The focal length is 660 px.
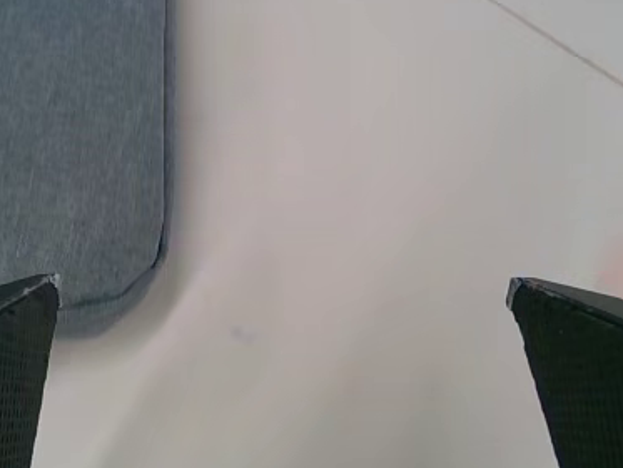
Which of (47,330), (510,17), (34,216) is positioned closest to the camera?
(47,330)

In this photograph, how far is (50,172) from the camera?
0.167 meters

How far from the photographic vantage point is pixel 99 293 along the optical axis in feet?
0.545

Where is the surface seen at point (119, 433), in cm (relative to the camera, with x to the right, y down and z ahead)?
(-4.9, 5.1, 16.1)

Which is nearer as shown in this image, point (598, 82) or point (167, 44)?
point (167, 44)

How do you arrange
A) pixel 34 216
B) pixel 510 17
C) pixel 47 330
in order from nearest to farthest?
pixel 47 330 → pixel 34 216 → pixel 510 17

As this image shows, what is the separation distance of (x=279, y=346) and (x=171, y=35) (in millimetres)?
110

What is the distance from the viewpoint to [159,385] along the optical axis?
0.171 m

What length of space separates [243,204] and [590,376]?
0.133 metres

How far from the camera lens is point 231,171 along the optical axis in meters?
0.207

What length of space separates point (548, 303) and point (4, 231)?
124 millimetres

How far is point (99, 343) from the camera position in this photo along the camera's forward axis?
16.7cm

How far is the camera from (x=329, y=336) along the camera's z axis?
0.636 feet

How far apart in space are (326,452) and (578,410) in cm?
10.0

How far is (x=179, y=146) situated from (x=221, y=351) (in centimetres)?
6.6

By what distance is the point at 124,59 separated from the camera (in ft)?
0.639

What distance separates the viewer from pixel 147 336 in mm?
174

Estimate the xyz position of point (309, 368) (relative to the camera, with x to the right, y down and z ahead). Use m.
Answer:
(-0.001, 0.039, 0.188)

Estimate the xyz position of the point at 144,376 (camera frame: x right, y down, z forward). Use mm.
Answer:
(-45, 38, 170)

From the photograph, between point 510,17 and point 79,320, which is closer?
point 79,320

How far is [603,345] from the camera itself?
0.274 ft
